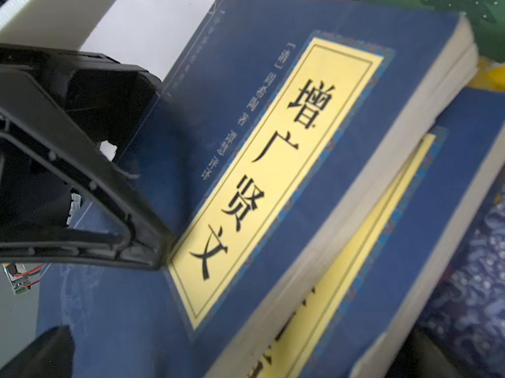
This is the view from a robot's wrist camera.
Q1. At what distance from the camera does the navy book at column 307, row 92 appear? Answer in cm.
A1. 11.3

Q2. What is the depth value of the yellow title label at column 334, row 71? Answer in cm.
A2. 11.0

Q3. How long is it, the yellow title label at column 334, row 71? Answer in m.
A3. 0.094

